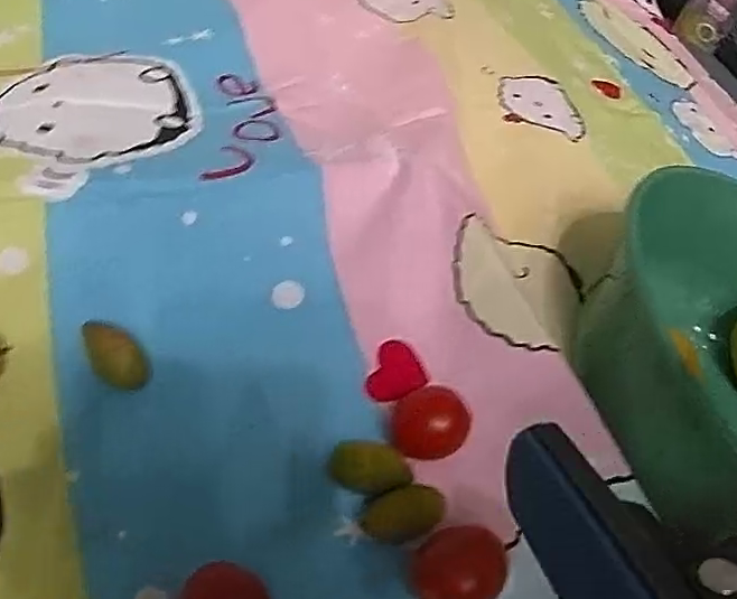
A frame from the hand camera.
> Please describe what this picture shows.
The picture shows small red and green fruits scattered on a colorful striped cloth printed with cartoon animals, with a green container at the right and part of a dark gripper at the lower right.
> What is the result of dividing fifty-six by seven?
Fifty-six divided by seven is eight.
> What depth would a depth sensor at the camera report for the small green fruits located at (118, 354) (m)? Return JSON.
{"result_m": 0.231}
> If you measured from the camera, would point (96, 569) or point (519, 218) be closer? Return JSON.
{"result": "point (96, 569)"}
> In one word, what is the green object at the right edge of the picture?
Bowl
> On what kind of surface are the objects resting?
A striped, cartoon-printed cloth.
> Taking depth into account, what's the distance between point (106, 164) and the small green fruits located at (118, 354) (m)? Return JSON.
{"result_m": 0.086}
